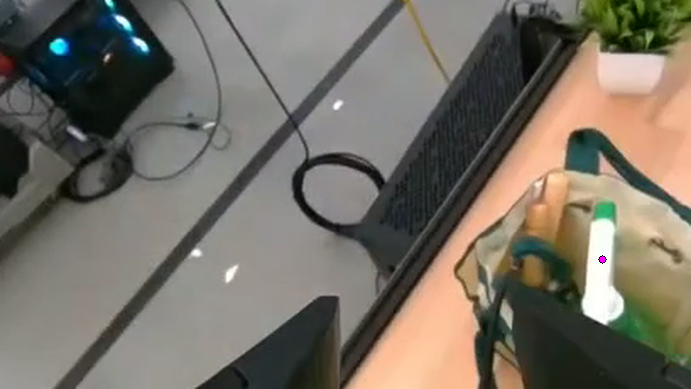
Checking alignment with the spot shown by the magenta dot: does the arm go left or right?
right
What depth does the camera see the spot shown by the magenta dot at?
35.9 cm
